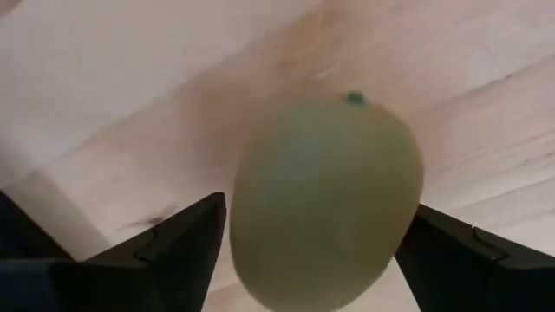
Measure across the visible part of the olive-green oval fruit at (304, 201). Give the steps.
Physical size ~ 6.0 cm
Edge pixels: (232, 201), (419, 201)
Size in the image = 419 - 232 = 187 px
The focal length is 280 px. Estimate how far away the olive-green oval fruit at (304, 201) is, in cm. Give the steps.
Depth = focal length * physical size / size in the image = 280 * 6.0 / 187 = 9.0 cm
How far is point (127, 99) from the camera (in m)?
0.109
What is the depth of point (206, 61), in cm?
9.8
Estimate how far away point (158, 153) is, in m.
0.119
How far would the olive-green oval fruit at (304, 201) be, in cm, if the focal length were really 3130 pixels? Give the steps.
Depth = focal length * physical size / size in the image = 3130 * 6.0 / 187 = 100.4 cm
